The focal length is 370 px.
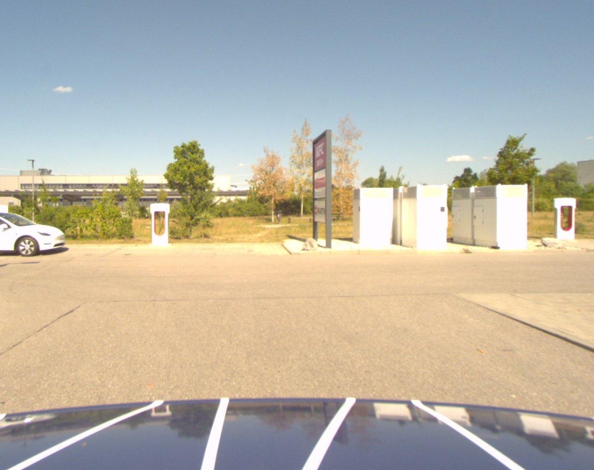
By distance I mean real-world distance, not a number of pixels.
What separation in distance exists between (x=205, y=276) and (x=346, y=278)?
135 inches

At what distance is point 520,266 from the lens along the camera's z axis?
1155 cm

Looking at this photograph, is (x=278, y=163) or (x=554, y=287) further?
(x=278, y=163)

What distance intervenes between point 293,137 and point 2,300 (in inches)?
1211

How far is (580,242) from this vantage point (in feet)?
59.1

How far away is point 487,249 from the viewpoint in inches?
604

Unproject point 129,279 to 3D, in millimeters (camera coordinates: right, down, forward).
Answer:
(-4093, 1080, 8475)

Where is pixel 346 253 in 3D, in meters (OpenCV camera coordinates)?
(1.57, 0.60, 13.69)

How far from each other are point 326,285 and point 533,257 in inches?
367

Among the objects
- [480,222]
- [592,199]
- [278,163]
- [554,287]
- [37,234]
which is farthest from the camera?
[592,199]

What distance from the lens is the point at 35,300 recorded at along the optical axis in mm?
6197

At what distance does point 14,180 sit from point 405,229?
83337mm

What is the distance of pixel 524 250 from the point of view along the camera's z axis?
1481cm

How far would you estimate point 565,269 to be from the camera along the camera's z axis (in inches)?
433

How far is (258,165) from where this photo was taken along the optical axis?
32.4 m

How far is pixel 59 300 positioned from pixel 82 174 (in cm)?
7822

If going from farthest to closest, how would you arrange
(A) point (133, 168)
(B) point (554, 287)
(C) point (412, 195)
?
(A) point (133, 168), (C) point (412, 195), (B) point (554, 287)

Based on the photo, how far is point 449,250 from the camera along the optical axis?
15.0m

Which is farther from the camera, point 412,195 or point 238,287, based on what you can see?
point 412,195

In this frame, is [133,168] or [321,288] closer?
[321,288]

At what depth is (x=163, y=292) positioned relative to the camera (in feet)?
23.7

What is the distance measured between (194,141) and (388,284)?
16.5 meters

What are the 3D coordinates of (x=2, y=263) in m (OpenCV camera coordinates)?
(-9.98, 1.00, 11.04)
